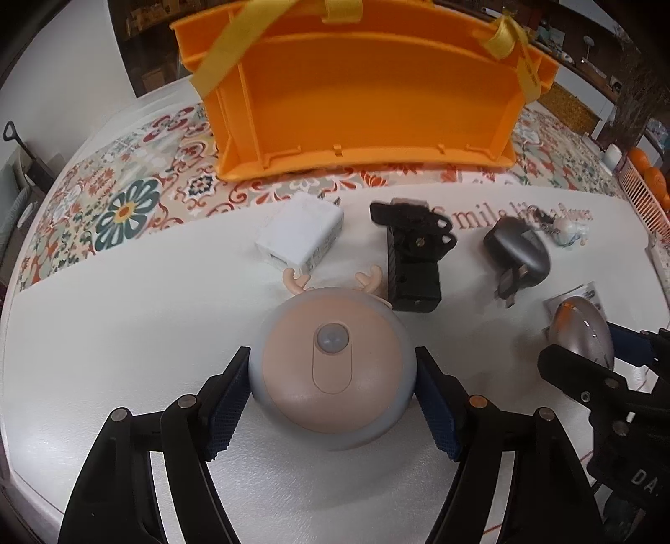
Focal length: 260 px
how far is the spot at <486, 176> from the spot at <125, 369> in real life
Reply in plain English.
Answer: About 0.348 m apart.
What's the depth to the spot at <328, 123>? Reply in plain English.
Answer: It's about 0.166 m away.
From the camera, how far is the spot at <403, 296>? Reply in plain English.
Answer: Close to 0.131 m.
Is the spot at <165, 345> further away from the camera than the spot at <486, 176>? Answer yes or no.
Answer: no
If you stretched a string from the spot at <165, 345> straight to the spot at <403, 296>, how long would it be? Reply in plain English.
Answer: Straight line: 0.146 m.
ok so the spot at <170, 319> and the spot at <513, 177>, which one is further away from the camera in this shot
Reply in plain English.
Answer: The spot at <513, 177> is further.
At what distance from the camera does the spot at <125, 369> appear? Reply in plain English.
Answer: 0.125 m.
